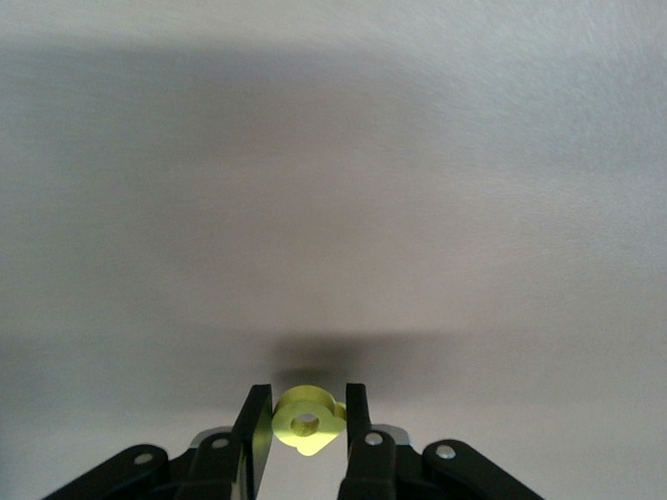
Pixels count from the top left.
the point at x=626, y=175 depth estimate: 5.3 in
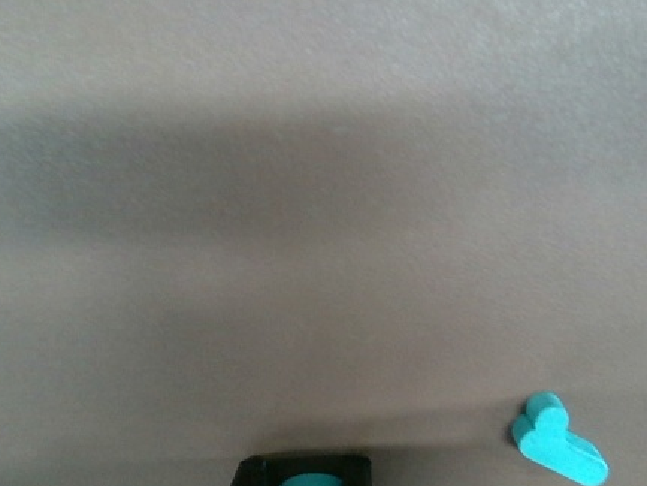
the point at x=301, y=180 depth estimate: 5.4 in
